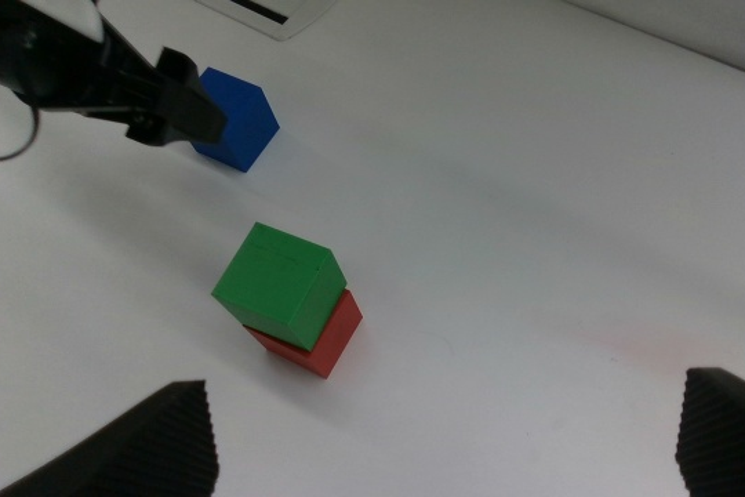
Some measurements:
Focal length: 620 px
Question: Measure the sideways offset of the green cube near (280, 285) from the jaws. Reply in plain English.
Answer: Measured sideways from the fingers, the position of the green cube near (280, 285) is 9 cm to the left.

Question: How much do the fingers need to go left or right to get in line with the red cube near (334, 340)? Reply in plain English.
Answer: The lateral offset of the red cube near (334, 340) from the gripper fingertips is 7 cm to the left.

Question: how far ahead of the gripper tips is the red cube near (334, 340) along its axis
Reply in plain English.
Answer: Counting only the direction the gripper points, the red cube near (334, 340) is ahead of the jaw tips by 25 cm.

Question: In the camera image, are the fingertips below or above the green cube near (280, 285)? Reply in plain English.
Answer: The fingertips appear below the green cube near (280, 285) in the camera image.

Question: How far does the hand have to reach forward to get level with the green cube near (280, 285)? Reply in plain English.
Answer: Only counting the approach direction, the green cube near (280, 285) is forward of the fingertip plane by 21 cm.

